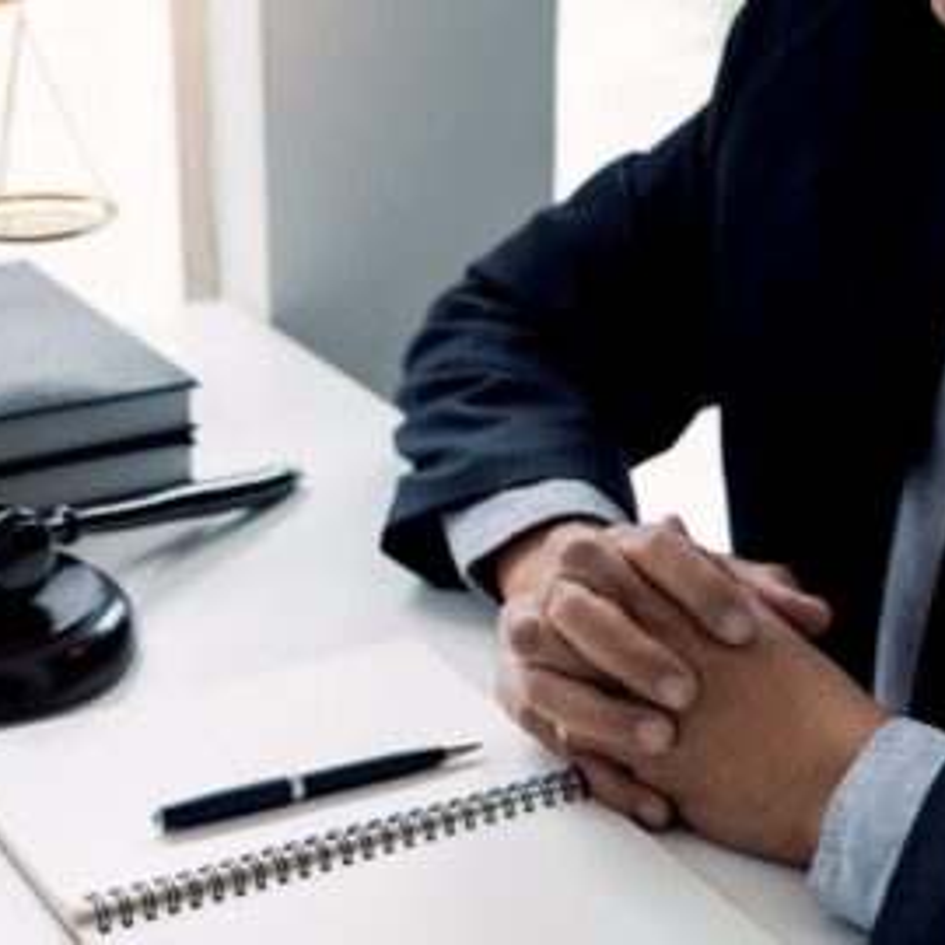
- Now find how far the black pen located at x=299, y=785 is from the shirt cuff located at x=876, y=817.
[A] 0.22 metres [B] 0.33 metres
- [A]
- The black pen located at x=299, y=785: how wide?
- 0.01 metres
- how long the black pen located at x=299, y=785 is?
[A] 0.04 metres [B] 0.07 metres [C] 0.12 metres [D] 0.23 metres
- [C]
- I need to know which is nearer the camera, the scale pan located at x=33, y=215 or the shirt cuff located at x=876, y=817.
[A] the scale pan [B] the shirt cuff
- [B]
